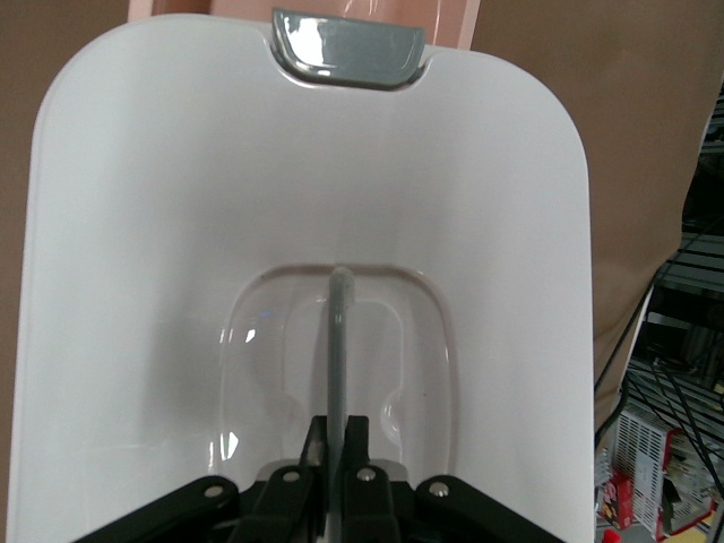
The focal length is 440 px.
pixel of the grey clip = (348, 51)
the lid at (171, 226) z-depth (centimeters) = 17.0
